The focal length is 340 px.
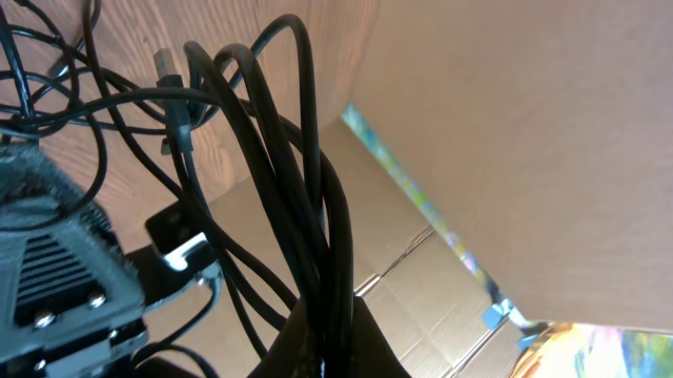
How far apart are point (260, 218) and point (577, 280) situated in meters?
0.732

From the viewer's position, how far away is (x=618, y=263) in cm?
54.9

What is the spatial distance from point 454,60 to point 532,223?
0.347 meters

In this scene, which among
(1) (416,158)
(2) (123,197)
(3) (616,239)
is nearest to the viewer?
(3) (616,239)

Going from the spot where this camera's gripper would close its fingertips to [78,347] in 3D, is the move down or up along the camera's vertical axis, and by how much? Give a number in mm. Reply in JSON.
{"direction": "down", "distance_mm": 49}

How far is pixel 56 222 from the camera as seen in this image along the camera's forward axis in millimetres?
153

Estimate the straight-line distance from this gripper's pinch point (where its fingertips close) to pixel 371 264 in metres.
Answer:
0.860

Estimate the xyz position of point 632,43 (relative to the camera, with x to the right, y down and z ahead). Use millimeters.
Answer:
(323, -161, 371)

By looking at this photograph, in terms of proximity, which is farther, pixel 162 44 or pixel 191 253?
pixel 162 44

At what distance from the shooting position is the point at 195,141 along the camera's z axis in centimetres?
61.3

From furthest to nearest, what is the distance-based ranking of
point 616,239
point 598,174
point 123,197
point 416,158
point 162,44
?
point 416,158 > point 123,197 > point 616,239 > point 598,174 > point 162,44

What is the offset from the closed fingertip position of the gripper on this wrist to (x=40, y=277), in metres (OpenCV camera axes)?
(-0.140, 0.008, 0.065)

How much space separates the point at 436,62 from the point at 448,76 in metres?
0.033

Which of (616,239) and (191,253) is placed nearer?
(191,253)

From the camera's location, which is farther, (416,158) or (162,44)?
(416,158)

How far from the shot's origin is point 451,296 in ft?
3.067

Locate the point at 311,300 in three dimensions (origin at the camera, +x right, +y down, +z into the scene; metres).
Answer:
(-0.006, 0.026, 0.080)

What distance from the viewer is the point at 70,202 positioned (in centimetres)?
16.5

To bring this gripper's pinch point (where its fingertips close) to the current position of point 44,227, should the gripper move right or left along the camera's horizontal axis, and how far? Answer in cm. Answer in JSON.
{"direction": "left", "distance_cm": 13.0}

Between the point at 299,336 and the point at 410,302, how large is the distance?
91.5 centimetres

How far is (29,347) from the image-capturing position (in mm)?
162

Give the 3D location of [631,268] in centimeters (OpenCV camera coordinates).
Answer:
(46.4, 12.4, 53.5)

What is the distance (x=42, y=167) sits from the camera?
16.2cm

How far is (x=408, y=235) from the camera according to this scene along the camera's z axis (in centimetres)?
97.0

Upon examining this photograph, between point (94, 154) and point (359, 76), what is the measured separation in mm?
607

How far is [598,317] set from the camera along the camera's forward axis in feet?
2.171

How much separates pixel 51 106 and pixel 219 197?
1.877 ft
